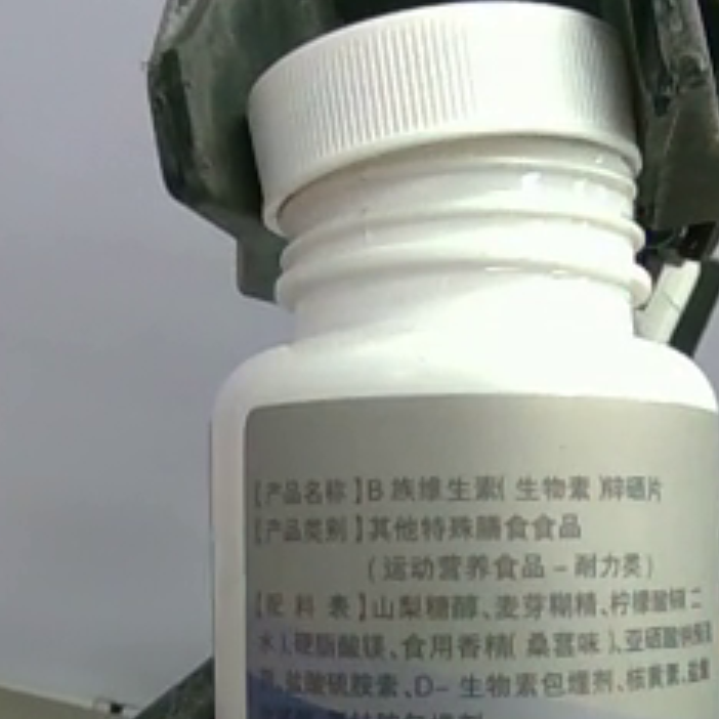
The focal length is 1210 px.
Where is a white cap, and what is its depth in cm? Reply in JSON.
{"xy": [419, 78], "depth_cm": 10.2}
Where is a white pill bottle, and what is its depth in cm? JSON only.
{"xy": [465, 480], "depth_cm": 9.8}
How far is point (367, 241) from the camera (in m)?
0.11
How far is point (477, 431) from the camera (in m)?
0.10
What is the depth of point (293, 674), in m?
0.10
